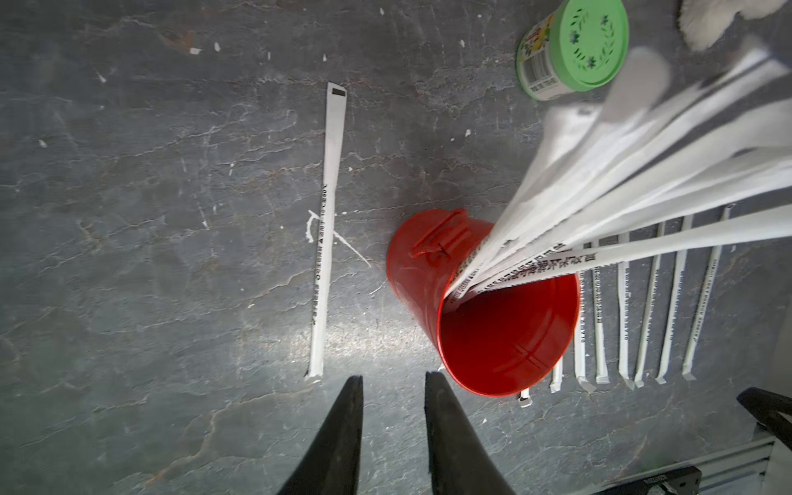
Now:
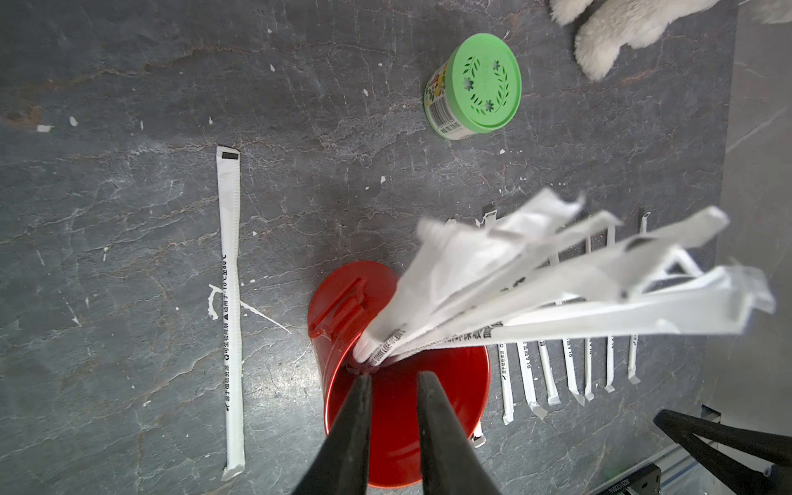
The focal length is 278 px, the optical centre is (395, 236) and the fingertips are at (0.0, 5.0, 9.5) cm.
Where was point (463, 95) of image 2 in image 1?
[567, 48]
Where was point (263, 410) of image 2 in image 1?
[341, 332]
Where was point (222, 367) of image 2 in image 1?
[312, 286]
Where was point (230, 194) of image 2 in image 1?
[335, 128]
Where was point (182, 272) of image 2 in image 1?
[289, 196]
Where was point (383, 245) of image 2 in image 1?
[460, 197]
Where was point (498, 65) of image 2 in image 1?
[607, 20]
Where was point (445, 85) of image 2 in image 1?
[549, 37]
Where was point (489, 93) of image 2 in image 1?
[593, 49]
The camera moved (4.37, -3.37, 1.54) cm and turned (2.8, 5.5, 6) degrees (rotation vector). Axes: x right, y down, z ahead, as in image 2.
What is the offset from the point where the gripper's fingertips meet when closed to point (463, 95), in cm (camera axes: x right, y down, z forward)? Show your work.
Same point in image 1: (567, 48)
Lens distortion: small
Corrected for the turn = (567, 48) rotated by (-2.8, -5.5, -6) degrees = (510, 61)
Shift in x = 510 - 463 = 47 px
Pixels from centre = 510 - 395 = 115 px
Depth = (focal length * move right - pixels from centre * move ahead) / shift = (278 * 4.37 - 115 * 1.54) / 47 = (1214.86 - 177.1) / 47 = 1037.76 / 47 = 22.1 cm
Right of the camera: about 5.3 cm
Down from the camera: about -10.5 cm
Offset = (right, down, depth) - fingertips = (5.3, -10.5, 22.1) - (0.0, 5.0, 9.5) = (5.3, -15.5, 12.6) cm
Between the fingers? no
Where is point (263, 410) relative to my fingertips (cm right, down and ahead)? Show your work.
Same point in image 1: (341, 332)
Lens distortion: small
Corrected for the turn = (341, 332) rotated by (-2.8, -5.5, -6) degrees = (323, 357)
Shift in x = 323 - 263 = 60 px
Pixels from centre = 323 - 395 = -72 px
Depth = (focal length * move right - pixels from centre * move ahead) / shift = (278 * 4.37 - (-72) * 1.54) / 60 = (1214.86 - (-110.88)) / 60 = 1325.74 / 60 = 22.1 cm
Right of the camera: about -10.4 cm
Down from the camera: about 13.0 cm
Offset = (right, down, depth) - fingertips = (-10.4, 13.0, 22.1) - (0.0, 5.0, 9.5) = (-10.4, 8.0, 12.6) cm
Between the fingers? no
